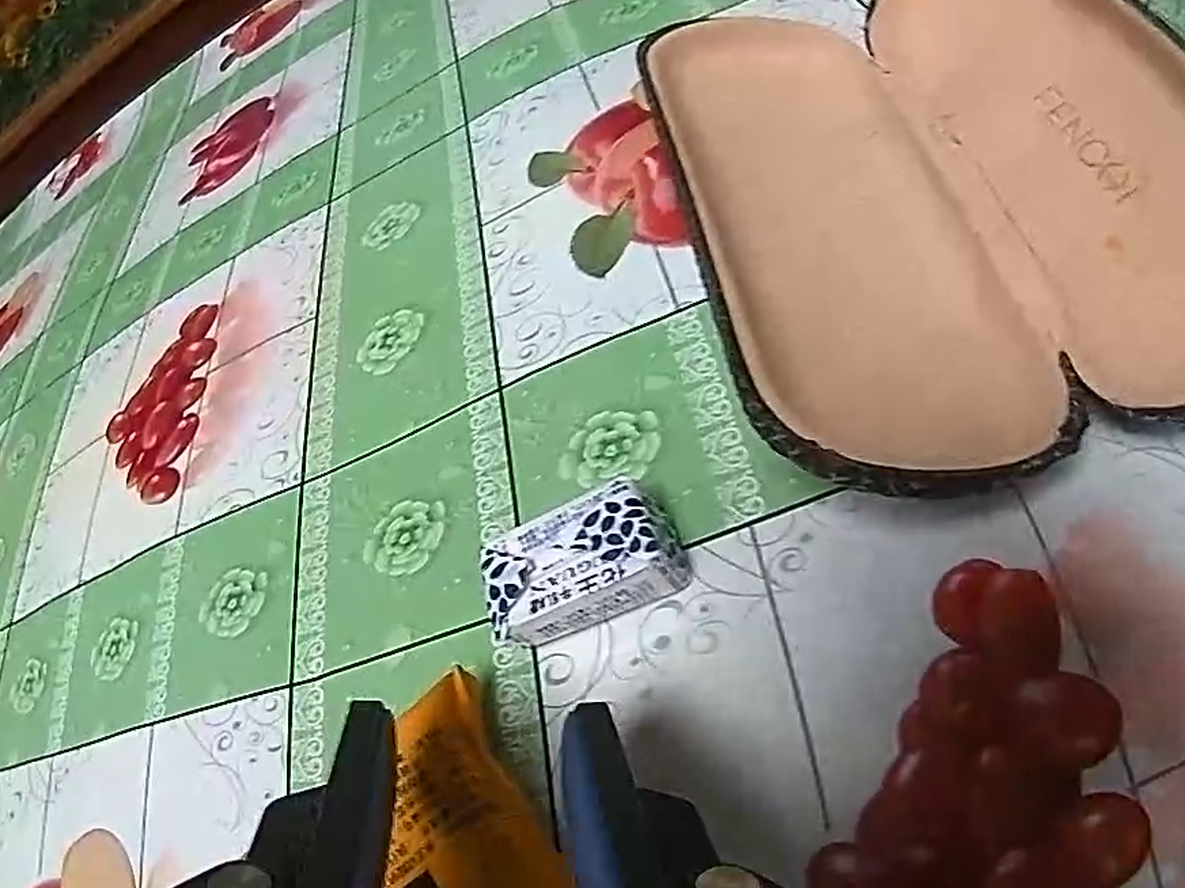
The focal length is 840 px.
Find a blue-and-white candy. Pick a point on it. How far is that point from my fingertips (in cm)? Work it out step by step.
Where the fingertips would meet: pixel (476, 736), depth ≈ 12.9 cm
Blue-and-white candy: pixel (582, 561), depth ≈ 14.8 cm
Ahead = object depth - fingertip depth = 14.8 - 12.9 = 1.9 cm
Right of the fingertips ≈ 1.9 cm
Down from the fingertips ≈ -2.7 cm
Total distance = √(ahead² + right² + down²) = √(1.9² + 1.9² + (-2.7)²) = 3.8 cm
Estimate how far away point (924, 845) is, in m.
0.104
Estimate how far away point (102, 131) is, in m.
0.593
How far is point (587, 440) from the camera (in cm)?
17.6
